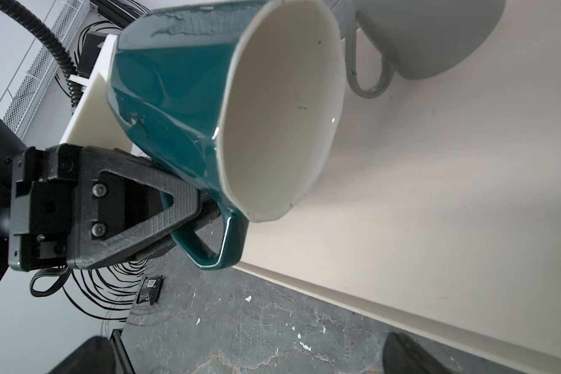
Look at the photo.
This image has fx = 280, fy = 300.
With respect to the grey mug @ (x=426, y=1), the teal mug @ (x=226, y=87) is positioned to the left in the frame.
toward the grey mug @ (x=426, y=1), the camera-relative depth direction for the teal mug @ (x=226, y=87): farther
In image terms, the vertical direction the teal mug @ (x=226, y=87) must move to reach the grey mug @ (x=426, y=1) is up.
